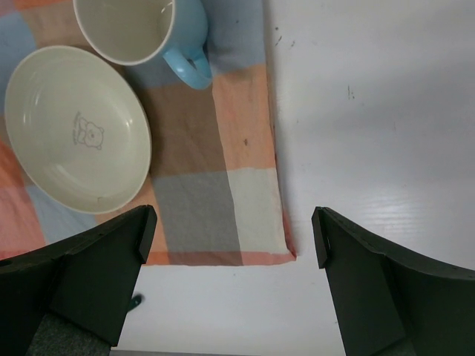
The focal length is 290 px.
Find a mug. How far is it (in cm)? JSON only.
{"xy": [129, 31], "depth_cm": 25.7}
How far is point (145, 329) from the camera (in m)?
0.447
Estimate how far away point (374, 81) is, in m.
0.275
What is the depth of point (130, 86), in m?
0.324
